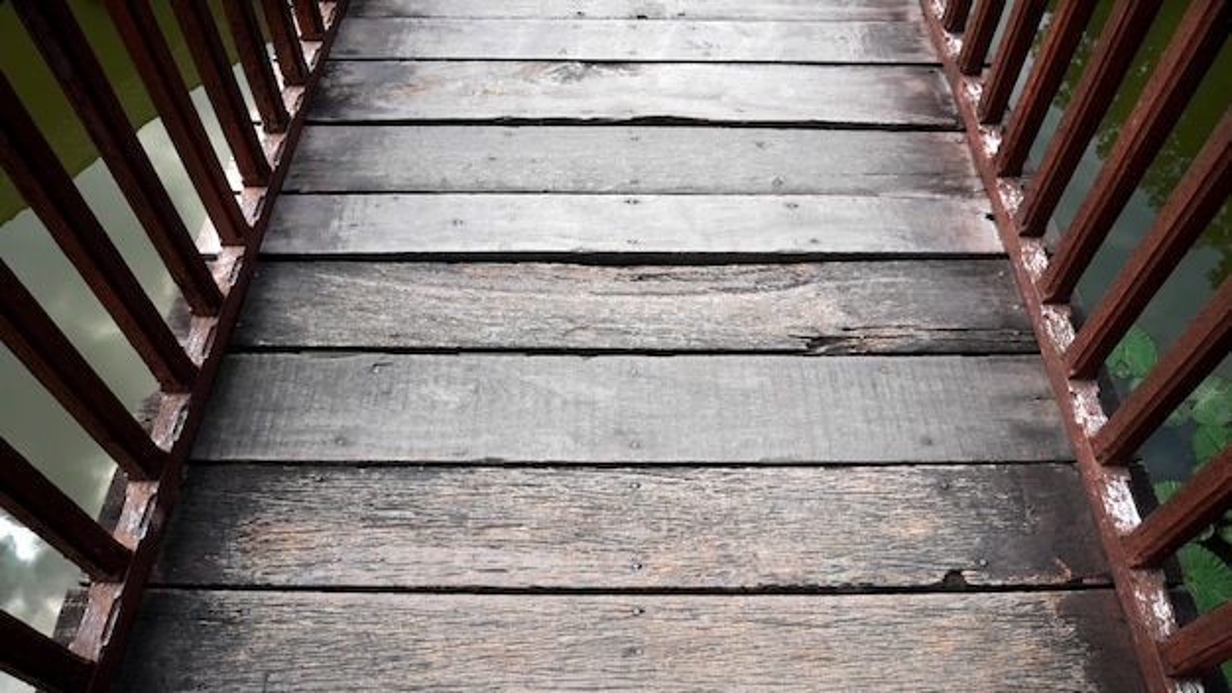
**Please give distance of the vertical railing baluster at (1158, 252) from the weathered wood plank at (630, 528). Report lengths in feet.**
2.5

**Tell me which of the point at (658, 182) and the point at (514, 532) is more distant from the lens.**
point at (658, 182)

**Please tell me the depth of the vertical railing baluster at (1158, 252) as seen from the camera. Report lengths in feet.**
6.2

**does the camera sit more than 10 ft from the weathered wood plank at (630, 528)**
no

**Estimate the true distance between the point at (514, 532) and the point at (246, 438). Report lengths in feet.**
1.3

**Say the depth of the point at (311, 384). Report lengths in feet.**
7.1

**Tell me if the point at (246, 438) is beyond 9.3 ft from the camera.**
no

